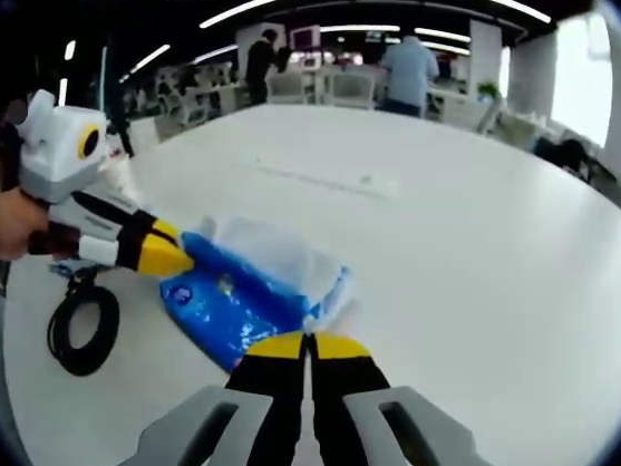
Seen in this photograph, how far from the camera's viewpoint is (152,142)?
152.3 cm

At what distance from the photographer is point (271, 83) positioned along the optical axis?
2287 mm

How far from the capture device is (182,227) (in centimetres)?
26.4

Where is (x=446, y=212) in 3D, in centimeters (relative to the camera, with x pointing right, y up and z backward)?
(17.3, 2.5, -26.3)

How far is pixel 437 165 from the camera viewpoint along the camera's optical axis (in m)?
0.37

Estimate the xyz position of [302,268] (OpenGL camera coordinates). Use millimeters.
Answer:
(-5, -22, -145)

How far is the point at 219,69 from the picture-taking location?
158.29 inches

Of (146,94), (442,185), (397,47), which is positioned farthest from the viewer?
(146,94)

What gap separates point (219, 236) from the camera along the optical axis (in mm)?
165

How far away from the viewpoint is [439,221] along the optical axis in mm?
251

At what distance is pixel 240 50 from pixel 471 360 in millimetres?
6092

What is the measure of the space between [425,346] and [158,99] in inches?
243.61

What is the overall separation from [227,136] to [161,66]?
6050 millimetres

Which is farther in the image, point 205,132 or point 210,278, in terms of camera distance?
point 205,132

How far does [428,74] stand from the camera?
5.862ft

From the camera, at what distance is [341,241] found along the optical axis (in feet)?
0.77

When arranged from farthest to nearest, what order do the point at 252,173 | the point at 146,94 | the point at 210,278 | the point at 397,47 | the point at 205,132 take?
the point at 146,94
the point at 397,47
the point at 205,132
the point at 252,173
the point at 210,278

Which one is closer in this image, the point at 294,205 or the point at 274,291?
the point at 274,291

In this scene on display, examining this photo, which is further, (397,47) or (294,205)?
(397,47)

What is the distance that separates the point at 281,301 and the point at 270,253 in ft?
0.12

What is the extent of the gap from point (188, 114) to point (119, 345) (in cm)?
469.7

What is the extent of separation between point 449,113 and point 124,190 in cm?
299.3

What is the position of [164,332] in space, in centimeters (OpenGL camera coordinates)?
(-11.9, -8.3, -15.4)
